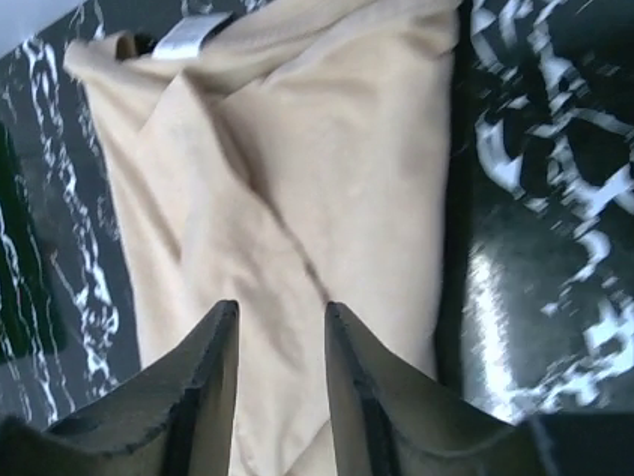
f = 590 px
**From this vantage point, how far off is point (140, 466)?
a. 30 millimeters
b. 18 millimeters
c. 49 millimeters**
c

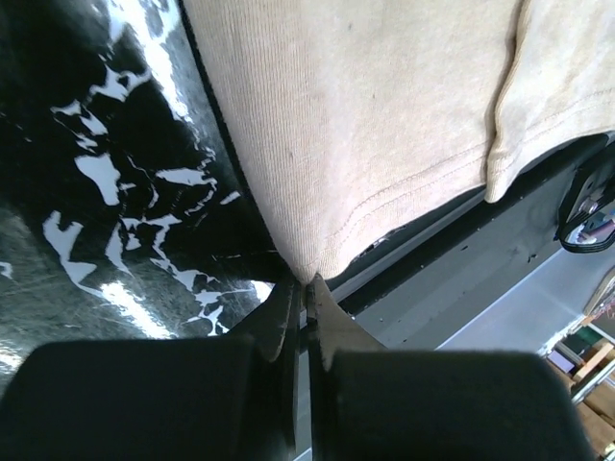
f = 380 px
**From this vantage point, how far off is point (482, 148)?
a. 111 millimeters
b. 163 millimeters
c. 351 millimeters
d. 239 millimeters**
b

